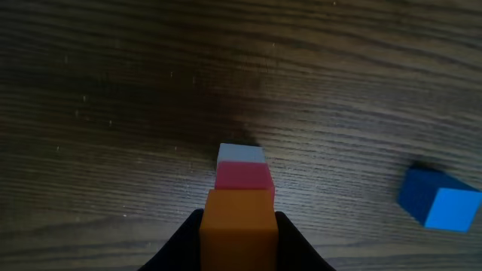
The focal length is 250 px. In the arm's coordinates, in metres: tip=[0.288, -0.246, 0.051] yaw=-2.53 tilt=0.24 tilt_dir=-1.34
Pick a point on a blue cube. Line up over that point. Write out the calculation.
Blue cube: pixel (440, 199)
Going straight down, the gripper lands at: (236, 226)
Error right in the picture ≈ 0.115 m
Error up in the picture ≈ -0.009 m (measured in the arm's xy plane; from this camera angle, the point appears above the landing spot)
Picture right, in the arm's axes = (cos(yaw), sin(yaw)) = (cos(-2.53), sin(-2.53)) = (-0.819, -0.574)
Picture up, in the arm's axes = (-sin(yaw), cos(yaw)) = (0.574, -0.819)
Move = error right × picture right + error up × picture up = 0.115 × (-0.819, -0.574) + (-0.009) × (0.574, -0.819) = (-0.099, -0.059) m
Target = tip + move = (0.288, -0.246) + (-0.099, -0.059) = (0.189, -0.305) m
Length of the move = √((-0.099)² + (-0.059)²) = 0.115 m
Lined up before the move (within 0.02 m)? 0.115 ≥ 0.02, so no
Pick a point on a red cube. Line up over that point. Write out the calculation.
Red cube: pixel (245, 175)
Going straight down, the gripper lands at: (236, 226)
Error right in the picture ≈ 0.004 m
Error up in the picture ≈ 0.013 m
Picture right, in the arm's axes = (cos(yaw), sin(yaw)) = (cos(-2.53), sin(-2.53)) = (-0.819, -0.574)
Picture up, in the arm's axes = (-sin(yaw), cos(yaw)) = (0.574, -0.819)
Move = error right × picture right + error up × picture up = 0.004 × (-0.819, -0.574) + 0.013 × (0.574, -0.819) = (0.004, -0.013) m
Target = tip + move = (0.288, -0.246) + (0.004, -0.013) = (0.292, -0.259) m
Length of the move = √(0.004² + (-0.013)²) = 0.014 m
Lined up before the move (within 0.02 m)? 0.014 < 0.02, so yes
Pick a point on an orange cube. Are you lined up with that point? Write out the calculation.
Orange cube: pixel (239, 219)
Going straight down, the gripper lands at: (236, 226)
Error right in the picture ≈ 0.000 m
Error up in the picture ≈ 0.011 m
Picture right, in the arm's axes = (cos(yaw), sin(yaw)) = (cos(-2.53), sin(-2.53)) = (-0.819, -0.574)
Picture up, in the arm's axes = (-sin(yaw), cos(yaw)) = (0.574, -0.819)
Move = error right × picture right + error up × picture up = 0.000 × (-0.819, -0.574) + 0.011 × (0.574, -0.819) = (0.006, -0.009) m
Target = tip + move = (0.288, -0.246) + (0.006, -0.009) = (0.294, -0.255) m
Length of the move = √(0.006² + (-0.009)²) = 0.011 m
Lined up (within 0.02 m)? 0.011 < 0.02, so yes
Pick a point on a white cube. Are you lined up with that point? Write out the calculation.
White cube: pixel (241, 153)
Going straight down, the gripper lands at: (236, 226)
Error right in the picture ≈ 0.005 m
Error up in the picture ≈ 0.015 m
Picture right, in the arm's axes = (cos(yaw), sin(yaw)) = (cos(-2.53), sin(-2.53)) = (-0.819, -0.574)
Picture up, in the arm's axes = (-sin(yaw), cos(yaw)) = (0.574, -0.819)
Move = error right × picture right + error up × picture up = 0.005 × (-0.819, -0.574) + 0.015 × (0.574, -0.819) = (0.005, -0.015) m
Target = tip + move = (0.288, -0.246) + (0.005, -0.015) = (0.293, -0.261) m
Length of the move = √(0.005² + (-0.015)²) = 0.016 m
Lined up (within 0.02 m)? 0.016 < 0.02, so yes
